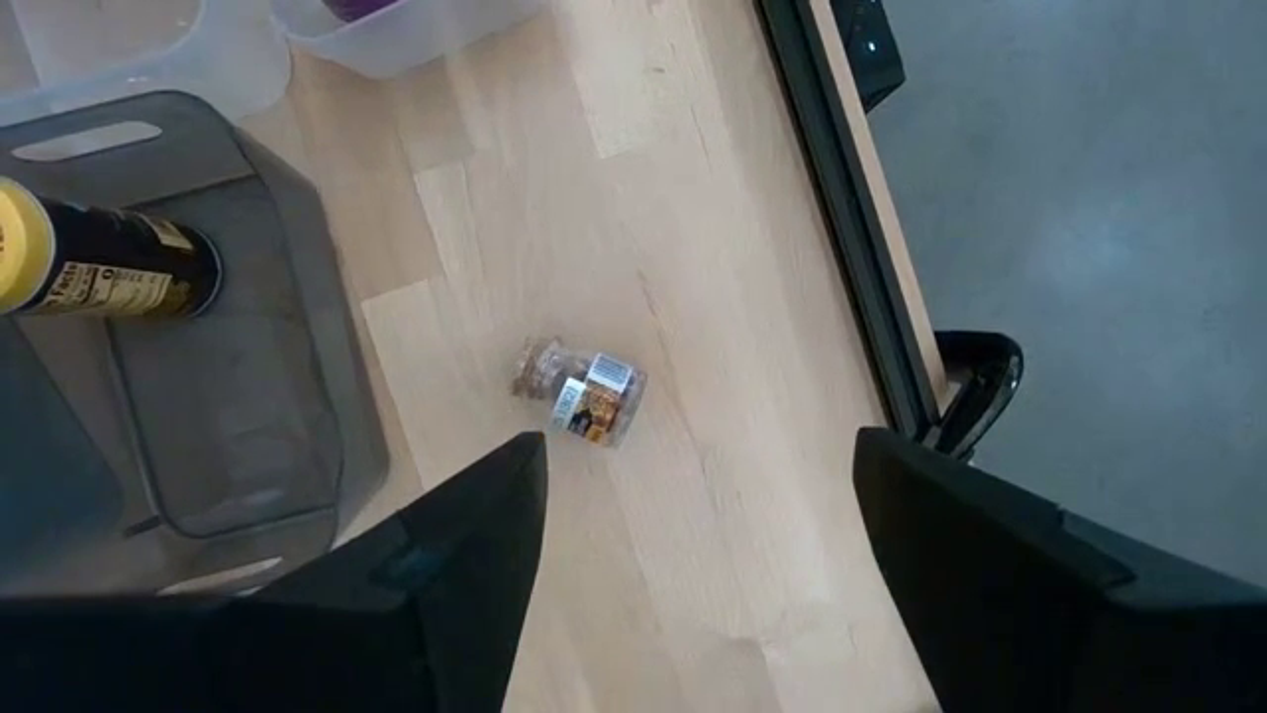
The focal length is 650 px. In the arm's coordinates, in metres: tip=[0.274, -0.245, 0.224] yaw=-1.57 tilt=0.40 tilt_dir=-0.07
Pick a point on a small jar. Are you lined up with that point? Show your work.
Small jar: at (590, 385)
Where the gripper would land: (641, 411)
Gap right in the image ≈ -0.024 m
Gap up in the image ≈ 0.012 m
Image right, in the arm's axes = (cos(yaw), sin(yaw)) = (cos(-1.57), sin(-1.57)) = (0.001, -1.000)
Image up, in the arm's axes = (-sin(yaw), cos(yaw)) = (1.000, 0.001)
Move = gap right × image right + gap up × image up = -0.024 × (0.001, -1.000) + 0.012 × (1.000, 0.001) = (0.012, 0.024) m
New position = tip + move = (0.274, -0.245) + (0.012, 0.024) = (0.286, -0.221) m
Length of the move = √(0.012² + 0.024²) = 0.027 m
Lined up (within 0.02 m)? 0.027 ≥ 0.02, so no
